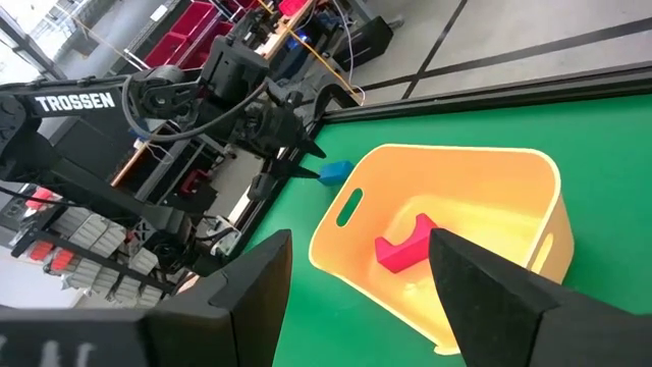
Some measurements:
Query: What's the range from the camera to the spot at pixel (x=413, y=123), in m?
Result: About 0.47 metres.
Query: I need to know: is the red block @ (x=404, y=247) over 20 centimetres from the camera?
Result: Yes.
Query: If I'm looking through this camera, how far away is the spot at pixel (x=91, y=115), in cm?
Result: About 43 centimetres.
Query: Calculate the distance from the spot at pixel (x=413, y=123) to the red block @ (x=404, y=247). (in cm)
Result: About 22 centimetres.
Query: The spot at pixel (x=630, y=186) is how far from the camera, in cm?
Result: About 23 centimetres.
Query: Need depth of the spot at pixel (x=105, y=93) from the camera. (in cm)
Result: About 42 centimetres.
